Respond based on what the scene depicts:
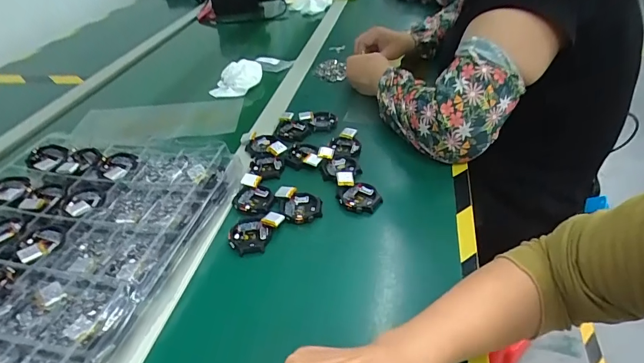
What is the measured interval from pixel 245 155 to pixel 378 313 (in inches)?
12.58

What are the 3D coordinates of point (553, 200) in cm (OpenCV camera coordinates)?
(42.1, 3.5, 73.1)

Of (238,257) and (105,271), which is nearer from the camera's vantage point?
(105,271)

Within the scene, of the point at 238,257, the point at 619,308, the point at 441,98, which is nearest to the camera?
the point at 619,308

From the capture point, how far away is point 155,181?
0.52 m

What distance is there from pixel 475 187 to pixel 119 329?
0.49 m

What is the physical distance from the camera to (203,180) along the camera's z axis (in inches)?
19.65

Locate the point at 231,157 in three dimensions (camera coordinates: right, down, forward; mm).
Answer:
(-121, -32, 535)

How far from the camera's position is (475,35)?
51.1 centimetres

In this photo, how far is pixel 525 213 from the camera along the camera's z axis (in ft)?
2.44

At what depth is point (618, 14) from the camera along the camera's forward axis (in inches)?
21.64

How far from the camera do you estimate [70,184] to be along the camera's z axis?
20.43 inches

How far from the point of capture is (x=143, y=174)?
1.739 feet

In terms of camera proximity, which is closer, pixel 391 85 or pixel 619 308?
pixel 619 308

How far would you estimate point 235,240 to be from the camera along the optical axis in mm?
469

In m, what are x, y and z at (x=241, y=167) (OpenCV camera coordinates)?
(-0.111, -0.020, 0.554)

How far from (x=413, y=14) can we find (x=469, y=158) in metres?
0.54

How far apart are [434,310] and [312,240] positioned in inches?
7.28

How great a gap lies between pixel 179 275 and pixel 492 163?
0.49 meters

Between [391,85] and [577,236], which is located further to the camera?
[391,85]

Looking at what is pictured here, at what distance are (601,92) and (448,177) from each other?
0.27 m

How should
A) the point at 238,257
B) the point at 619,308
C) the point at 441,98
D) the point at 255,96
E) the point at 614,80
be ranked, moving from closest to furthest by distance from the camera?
1. the point at 619,308
2. the point at 238,257
3. the point at 441,98
4. the point at 614,80
5. the point at 255,96

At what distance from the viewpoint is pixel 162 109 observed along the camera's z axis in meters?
0.72
